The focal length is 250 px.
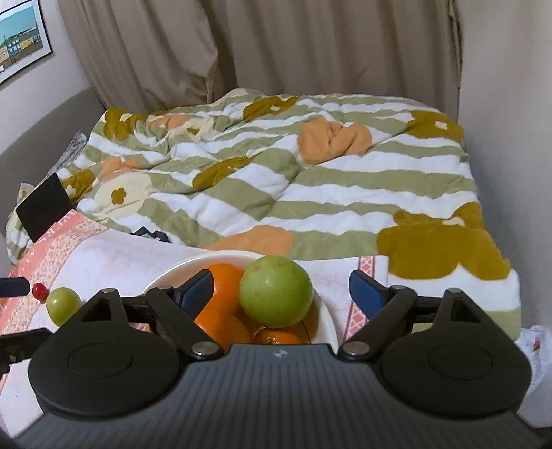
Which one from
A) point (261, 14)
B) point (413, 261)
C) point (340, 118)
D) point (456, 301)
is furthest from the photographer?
point (261, 14)

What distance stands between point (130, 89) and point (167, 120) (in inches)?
24.47

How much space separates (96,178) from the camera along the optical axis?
913 millimetres

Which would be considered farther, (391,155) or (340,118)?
(340,118)

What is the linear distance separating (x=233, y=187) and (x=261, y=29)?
918mm

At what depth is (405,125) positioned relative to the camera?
2.382 ft

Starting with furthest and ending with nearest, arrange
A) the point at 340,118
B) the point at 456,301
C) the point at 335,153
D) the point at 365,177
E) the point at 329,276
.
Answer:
the point at 340,118 → the point at 335,153 → the point at 365,177 → the point at 329,276 → the point at 456,301

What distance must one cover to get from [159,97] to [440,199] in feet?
4.807

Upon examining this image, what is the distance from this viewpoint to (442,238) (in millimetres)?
331

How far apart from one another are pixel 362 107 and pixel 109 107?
5.334ft

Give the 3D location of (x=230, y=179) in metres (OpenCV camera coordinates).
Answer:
(-0.121, -0.081, 0.627)

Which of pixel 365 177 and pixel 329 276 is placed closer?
pixel 329 276

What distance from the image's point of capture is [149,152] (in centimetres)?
93.4

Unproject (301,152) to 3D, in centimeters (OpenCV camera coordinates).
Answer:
(5.8, -16.6, 69.5)

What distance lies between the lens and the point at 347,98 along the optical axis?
981 millimetres

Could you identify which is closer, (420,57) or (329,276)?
(329,276)

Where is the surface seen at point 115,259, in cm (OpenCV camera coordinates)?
(-23.9, 6.8, 31.6)

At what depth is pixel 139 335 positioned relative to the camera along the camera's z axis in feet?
0.185

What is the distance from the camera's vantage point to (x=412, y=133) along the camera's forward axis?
70.4cm

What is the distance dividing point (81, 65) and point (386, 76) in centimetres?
195.1

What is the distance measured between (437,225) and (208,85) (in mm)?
1214

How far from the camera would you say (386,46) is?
916 mm

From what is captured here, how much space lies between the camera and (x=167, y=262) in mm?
304
